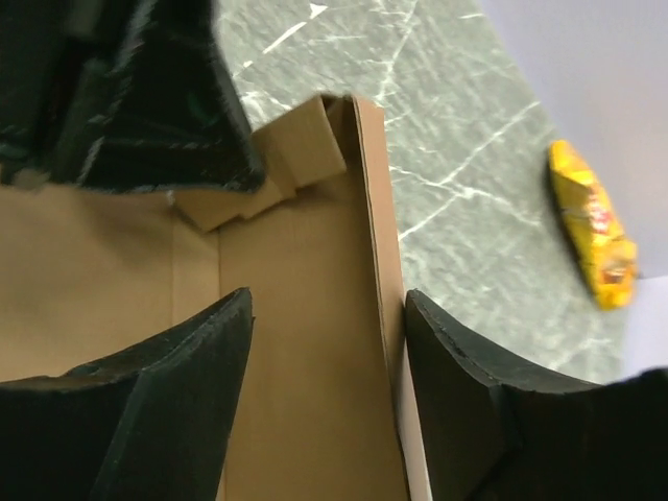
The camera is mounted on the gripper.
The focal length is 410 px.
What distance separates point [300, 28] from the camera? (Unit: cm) Approximately 34.2 centimetres.
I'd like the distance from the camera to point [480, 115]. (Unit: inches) It's roughly 19.4 inches from the lens.
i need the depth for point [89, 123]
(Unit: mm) About 116 millimetres from the camera.
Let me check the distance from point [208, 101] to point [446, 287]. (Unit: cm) approx 29.3 centimetres
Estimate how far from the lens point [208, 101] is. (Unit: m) 0.141 metres from the camera.
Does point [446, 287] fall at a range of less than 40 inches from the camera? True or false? True
